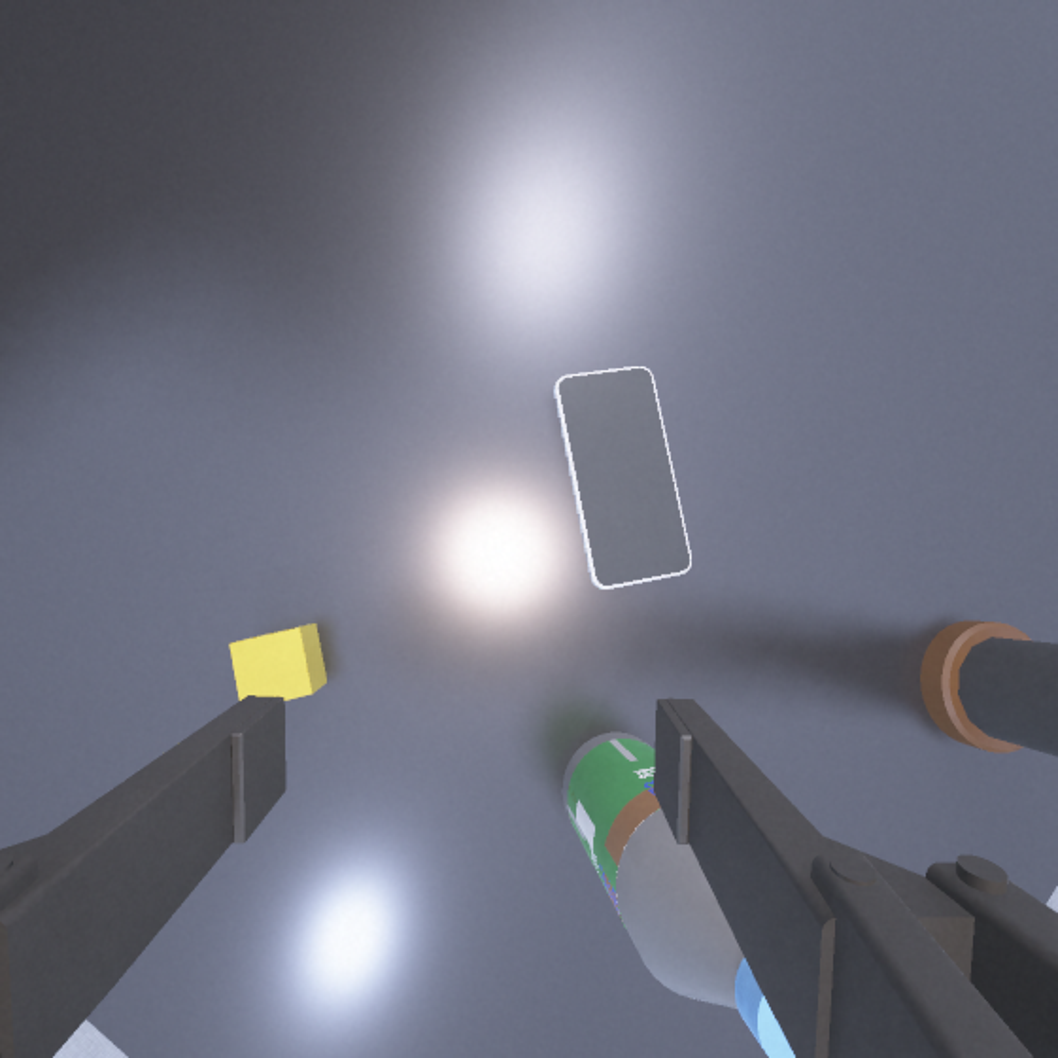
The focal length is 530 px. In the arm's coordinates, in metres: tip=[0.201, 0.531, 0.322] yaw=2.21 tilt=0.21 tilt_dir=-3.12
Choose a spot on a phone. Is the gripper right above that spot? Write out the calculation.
Phone: at (622, 477)
Going straight down, the gripper lands at: (457, 641)
Error right in the image ≈ 0.107 m
Error up in the image ≈ 0.110 m
Image right, in the arm's axes = (cos(yaw), sin(yaw)) = (cos(2.21), sin(2.21)) = (-0.597, 0.803)
Image up, in the arm's axes = (-sin(yaw), cos(yaw)) = (-0.803, -0.597)
Move = error right × image right + error up × image up = 0.107 × (-0.597, 0.803) + 0.110 × (-0.803, -0.597) = (-0.152, 0.020) m
Target = tip + move = (0.201, 0.531) + (-0.152, 0.020) = (0.049, 0.551) m
Distance to move = √((-0.152)² + 0.020²) = 0.153 m
Lined up (within 0.02 m)? 0.153 ≥ 0.02, so no
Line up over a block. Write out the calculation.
Block: at (280, 664)
Going straight down, the gripper lands at: (457, 641)
Error right in the image ≈ -0.096 m
Error up in the image ≈ -0.008 m
Image right, in the arm's axes = (cos(yaw), sin(yaw)) = (cos(2.21), sin(2.21)) = (-0.597, 0.803)
Image up, in the arm's axes = (-sin(yaw), cos(yaw)) = (-0.803, -0.597)
Move = error right × image right + error up × image up = -0.096 × (-0.597, 0.803) + (-0.008) × (-0.803, -0.597) = (0.064, -0.072) m
Target = tip + move = (0.201, 0.531) + (0.064, -0.072) = (0.265, 0.459) m
Distance to move = √(0.064² + (-0.072)²) = 0.096 m
Lined up before moving (within 0.02 m)? 0.096 ≥ 0.02, so no
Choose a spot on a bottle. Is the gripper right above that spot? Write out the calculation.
Bottle: at (660, 883)
Going straight down, the gripper lands at: (457, 641)
Error right in the image ≈ 0.078 m
Error up in the image ≈ -0.078 m
Image right, in the arm's axes = (cos(yaw), sin(yaw)) = (cos(2.21), sin(2.21)) = (-0.597, 0.803)
Image up, in the arm's axes = (-sin(yaw), cos(yaw)) = (-0.803, -0.597)
Move = error right × image right + error up × image up = 0.078 × (-0.597, 0.803) + (-0.078) × (-0.803, -0.597) = (0.016, 0.109) m
Target = tip + move = (0.201, 0.531) + (0.016, 0.109) = (0.217, 0.640) m
Distance to move = √(0.016² + 0.109²) = 0.110 m
Lined up (within 0.02 m)? 0.110 ≥ 0.02, so no
